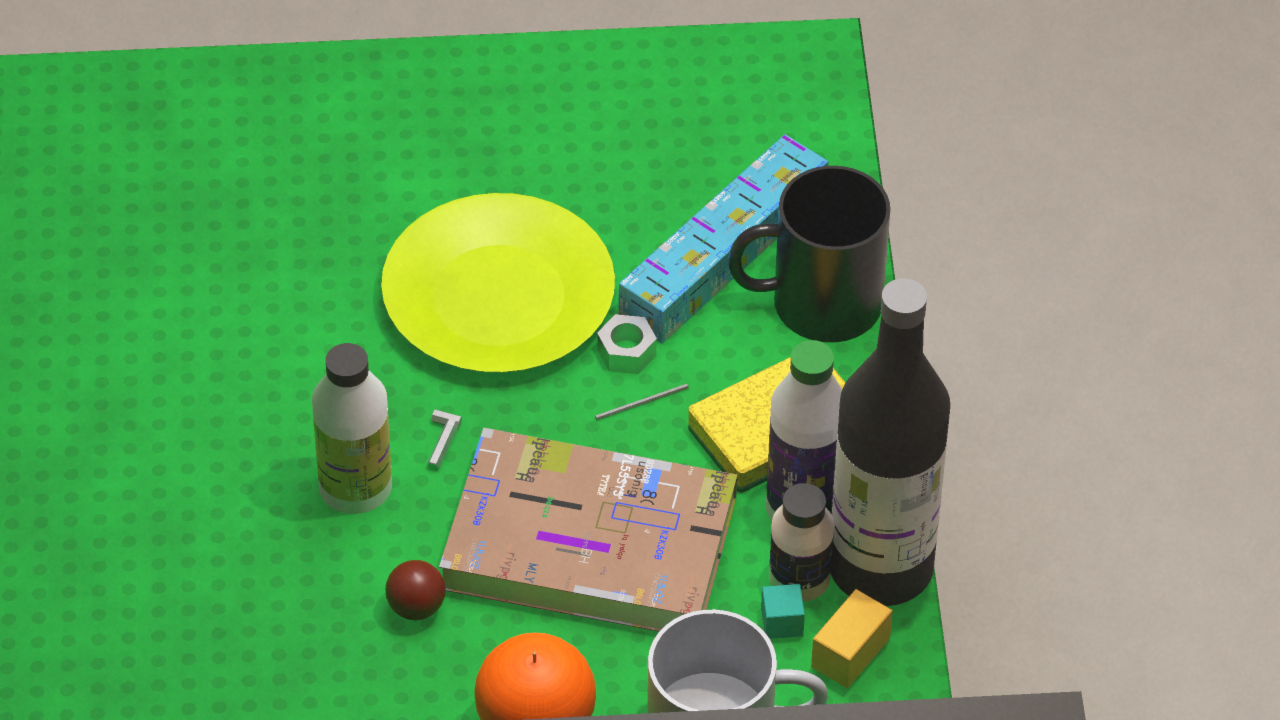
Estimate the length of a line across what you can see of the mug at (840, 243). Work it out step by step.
Physical size ≈ 12.3 cm
Opposite edges: (777, 310), (886, 195)
Size in the image = √((886 - 777)² + (310 - 195)²) = 158 px
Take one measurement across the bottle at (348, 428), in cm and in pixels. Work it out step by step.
Physical size ≈ 5.3 cm
Opposite edges: (314, 431), (388, 425)
Size in the image = √((388 - 314)² + (431 - 425)²) = 74 px
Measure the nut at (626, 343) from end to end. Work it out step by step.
Physical size ≈ 4.4 cm
Opposite edges: (597, 341), (656, 347)
Size in the image = √((656 - 597)² + (347 - 341)²) = 59 px
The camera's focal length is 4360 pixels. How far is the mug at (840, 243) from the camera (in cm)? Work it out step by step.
Depth = focal length × physical size / size in the image = 4360 × 12.3 / 158 = 339.4 cm
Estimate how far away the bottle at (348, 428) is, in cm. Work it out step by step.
Depth = focal length × physical size / size in the image = 4360 × 5.3 / 74 = 312.3 cm
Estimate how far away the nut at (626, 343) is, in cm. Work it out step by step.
Depth = focal length × physical size / size in the image = 4360 × 4.4 / 59 = 325.2 cm
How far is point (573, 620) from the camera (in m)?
3.10
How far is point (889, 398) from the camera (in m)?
2.95
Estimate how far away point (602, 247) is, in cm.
329.7
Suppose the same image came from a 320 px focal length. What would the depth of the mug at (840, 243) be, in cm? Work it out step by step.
Depth = focal length × physical size / size in the image = 320 × 12.3 / 158 = 24.9 cm
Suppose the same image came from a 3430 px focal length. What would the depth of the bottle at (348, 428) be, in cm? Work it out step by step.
Depth = focal length × physical size / size in the image = 3430 × 5.3 / 74 = 245.7 cm
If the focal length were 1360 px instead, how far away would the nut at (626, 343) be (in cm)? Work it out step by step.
Depth = focal length × physical size / size in the image = 1360 × 4.4 / 59 = 101.4 cm
